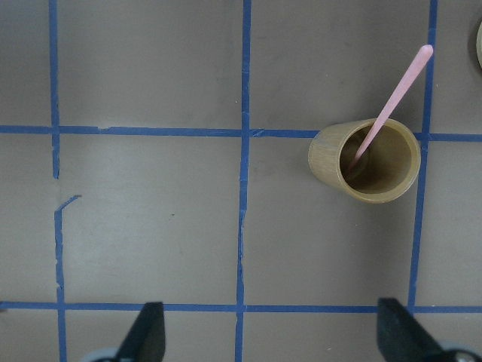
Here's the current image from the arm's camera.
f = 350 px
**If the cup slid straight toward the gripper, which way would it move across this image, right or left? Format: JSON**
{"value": "left"}

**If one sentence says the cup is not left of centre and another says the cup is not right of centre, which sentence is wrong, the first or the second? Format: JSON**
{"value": "the second"}

